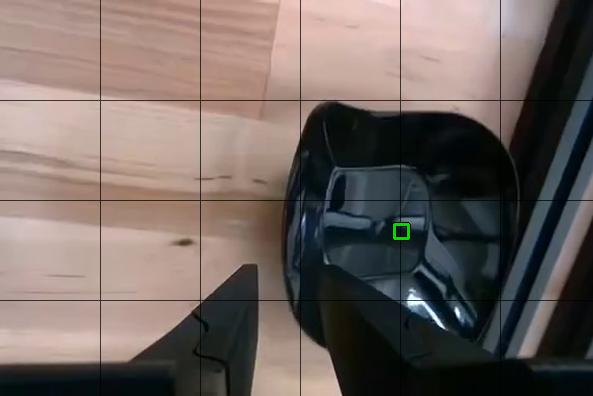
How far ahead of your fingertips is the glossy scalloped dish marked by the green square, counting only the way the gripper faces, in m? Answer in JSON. {"value_m": 0.027}
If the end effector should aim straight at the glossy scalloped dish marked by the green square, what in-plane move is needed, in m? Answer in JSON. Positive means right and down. {"right_m": 0.039, "down_m": -0.003}
